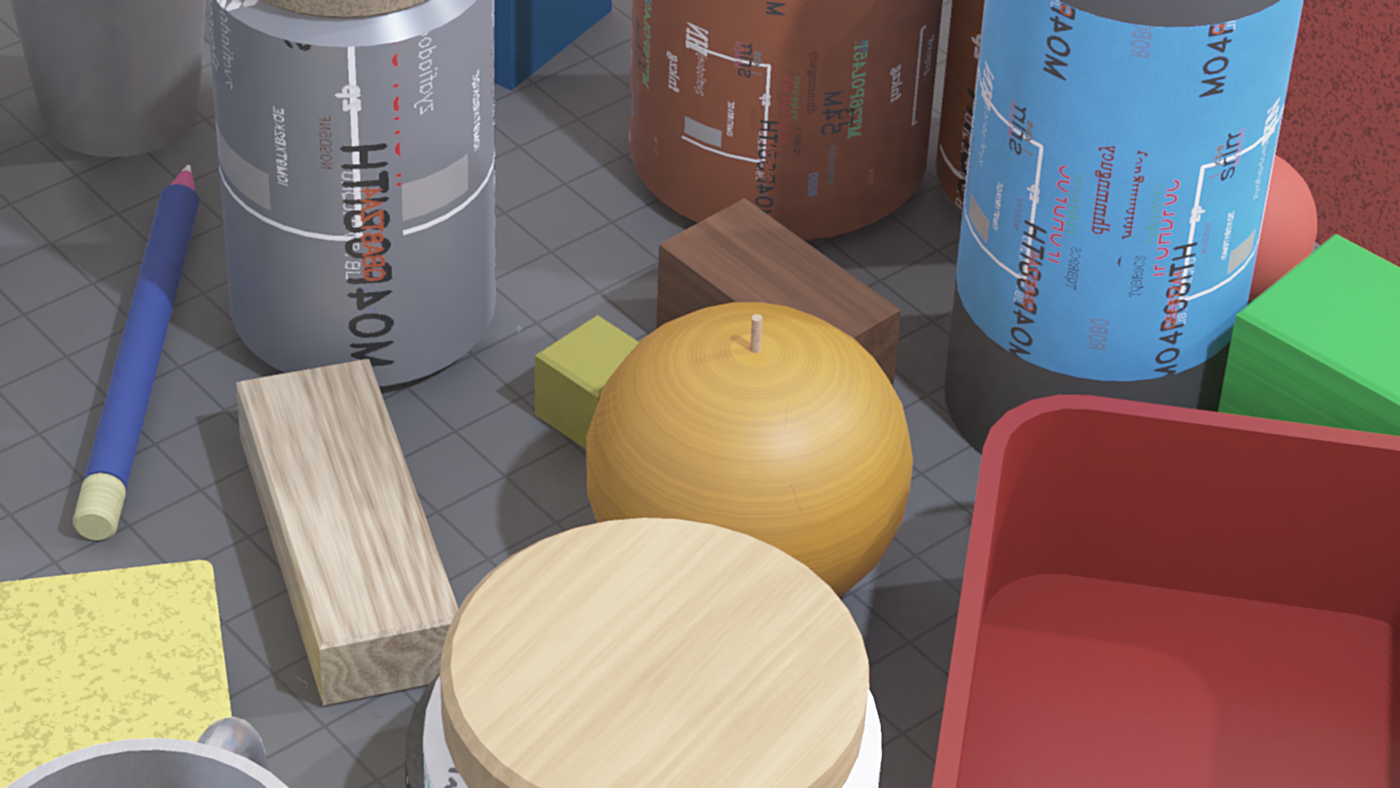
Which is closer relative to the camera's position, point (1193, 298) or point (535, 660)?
point (535, 660)

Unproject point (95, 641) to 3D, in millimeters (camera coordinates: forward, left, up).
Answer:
(793, 140, -57)

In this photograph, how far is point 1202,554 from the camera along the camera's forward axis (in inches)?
33.66

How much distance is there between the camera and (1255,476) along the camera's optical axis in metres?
0.835

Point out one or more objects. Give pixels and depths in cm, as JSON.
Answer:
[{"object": "block", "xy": [346, 529], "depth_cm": 84.4}]

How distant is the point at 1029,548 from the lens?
0.859m

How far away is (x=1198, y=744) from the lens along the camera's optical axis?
0.826 meters

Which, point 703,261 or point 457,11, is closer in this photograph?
point 457,11

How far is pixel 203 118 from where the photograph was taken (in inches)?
39.40

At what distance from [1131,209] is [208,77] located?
1.036 feet

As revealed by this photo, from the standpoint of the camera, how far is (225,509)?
2.884 ft

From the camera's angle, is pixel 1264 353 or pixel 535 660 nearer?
pixel 535 660

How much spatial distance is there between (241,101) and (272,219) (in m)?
0.035

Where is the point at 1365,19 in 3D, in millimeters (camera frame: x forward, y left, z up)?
(1391, -271, 152)

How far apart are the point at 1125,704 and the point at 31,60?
1.203 feet

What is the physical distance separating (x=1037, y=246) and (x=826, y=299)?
0.234 ft

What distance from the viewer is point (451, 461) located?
895 mm

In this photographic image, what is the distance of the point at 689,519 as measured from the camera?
80.9cm
